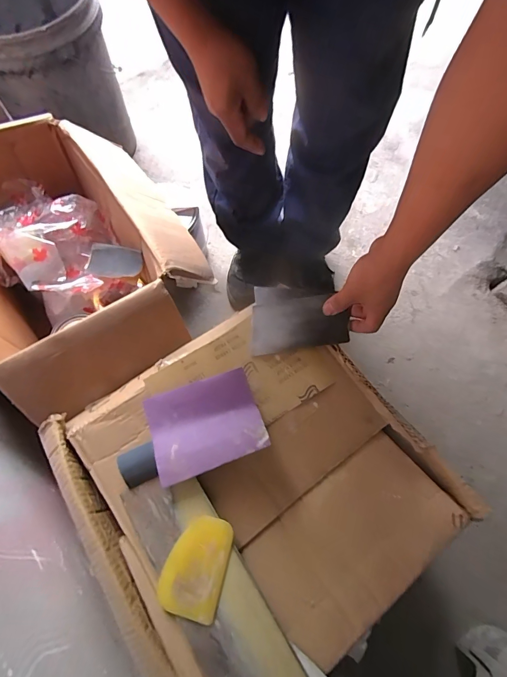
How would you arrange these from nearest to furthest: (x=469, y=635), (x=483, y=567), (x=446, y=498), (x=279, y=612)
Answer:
(x=279, y=612) < (x=446, y=498) < (x=469, y=635) < (x=483, y=567)

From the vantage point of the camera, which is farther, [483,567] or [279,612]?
[483,567]

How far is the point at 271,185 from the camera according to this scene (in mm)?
747

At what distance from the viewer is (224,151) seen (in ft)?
1.86

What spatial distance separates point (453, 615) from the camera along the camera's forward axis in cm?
68.7

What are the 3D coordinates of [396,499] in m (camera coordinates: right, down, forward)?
(0.181, 0.203, 0.453)

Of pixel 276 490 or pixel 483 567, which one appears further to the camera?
pixel 483 567

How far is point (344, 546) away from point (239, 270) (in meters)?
0.61

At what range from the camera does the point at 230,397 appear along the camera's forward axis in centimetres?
46.8

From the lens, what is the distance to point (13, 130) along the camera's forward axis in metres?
0.62

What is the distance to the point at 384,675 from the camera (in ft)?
2.10

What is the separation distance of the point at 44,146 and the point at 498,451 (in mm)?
1086

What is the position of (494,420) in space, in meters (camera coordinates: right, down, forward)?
(0.528, 0.180, 0.784)

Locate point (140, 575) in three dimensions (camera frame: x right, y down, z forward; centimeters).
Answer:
(-12.9, 27.0, 40.9)

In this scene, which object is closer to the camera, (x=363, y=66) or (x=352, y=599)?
(x=352, y=599)

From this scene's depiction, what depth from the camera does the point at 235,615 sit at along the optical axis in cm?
38.4

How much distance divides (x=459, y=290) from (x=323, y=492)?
67.0 cm

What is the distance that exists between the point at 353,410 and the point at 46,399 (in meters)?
0.41

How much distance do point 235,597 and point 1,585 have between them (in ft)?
0.77

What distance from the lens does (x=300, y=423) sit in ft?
1.61

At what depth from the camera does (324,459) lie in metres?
0.48

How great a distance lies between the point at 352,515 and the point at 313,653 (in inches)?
5.70

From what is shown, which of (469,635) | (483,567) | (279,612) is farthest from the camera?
(483,567)
